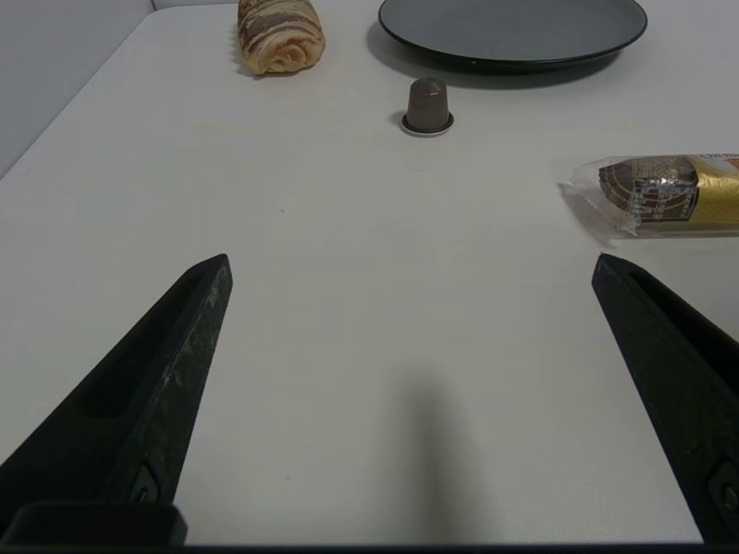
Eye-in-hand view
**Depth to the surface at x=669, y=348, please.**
~9.1 cm

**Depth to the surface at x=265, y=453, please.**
~18.8 cm

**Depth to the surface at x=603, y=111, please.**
~34.2 cm

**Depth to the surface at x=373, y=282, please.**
~24.4 cm

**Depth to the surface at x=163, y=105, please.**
~38.1 cm

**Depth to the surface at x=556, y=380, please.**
~20.2 cm

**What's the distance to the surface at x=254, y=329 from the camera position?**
~22.8 cm

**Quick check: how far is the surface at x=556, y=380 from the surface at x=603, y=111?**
~22.7 cm

